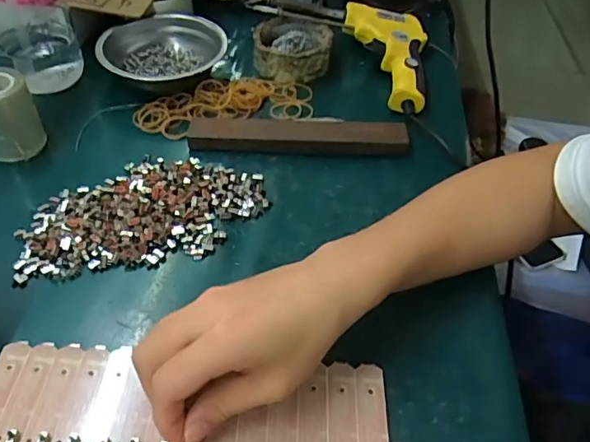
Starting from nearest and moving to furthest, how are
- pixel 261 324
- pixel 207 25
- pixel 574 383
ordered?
pixel 261 324 < pixel 207 25 < pixel 574 383

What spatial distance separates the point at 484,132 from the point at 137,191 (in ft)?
2.461

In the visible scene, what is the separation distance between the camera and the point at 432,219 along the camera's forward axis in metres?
0.340

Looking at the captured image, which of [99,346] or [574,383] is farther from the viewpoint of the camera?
[574,383]

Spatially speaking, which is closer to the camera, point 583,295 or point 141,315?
point 141,315

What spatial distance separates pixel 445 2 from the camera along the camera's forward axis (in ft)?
2.066

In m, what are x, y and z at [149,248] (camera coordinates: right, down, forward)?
(-0.109, 0.020, 0.383)

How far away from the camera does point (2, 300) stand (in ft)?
1.173

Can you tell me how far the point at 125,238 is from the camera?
0.382 metres

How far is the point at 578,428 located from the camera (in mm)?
462

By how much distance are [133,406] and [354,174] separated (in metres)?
0.260

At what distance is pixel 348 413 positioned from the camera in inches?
12.17

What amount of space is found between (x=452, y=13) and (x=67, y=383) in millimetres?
594

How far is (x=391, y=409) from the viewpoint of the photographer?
0.316 metres

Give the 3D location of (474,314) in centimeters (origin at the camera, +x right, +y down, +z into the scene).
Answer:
(12.4, 6.5, 36.8)

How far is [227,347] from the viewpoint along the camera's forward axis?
0.252 m

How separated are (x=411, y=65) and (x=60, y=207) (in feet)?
1.168

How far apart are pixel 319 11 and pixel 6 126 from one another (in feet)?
1.125

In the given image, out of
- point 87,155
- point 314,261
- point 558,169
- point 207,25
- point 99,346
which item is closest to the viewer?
point 314,261

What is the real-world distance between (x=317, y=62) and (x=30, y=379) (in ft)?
1.277

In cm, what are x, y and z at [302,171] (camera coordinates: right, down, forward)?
(0.6, -4.4, 45.6)

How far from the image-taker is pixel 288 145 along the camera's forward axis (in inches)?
18.18

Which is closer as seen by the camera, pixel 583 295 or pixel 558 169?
pixel 558 169
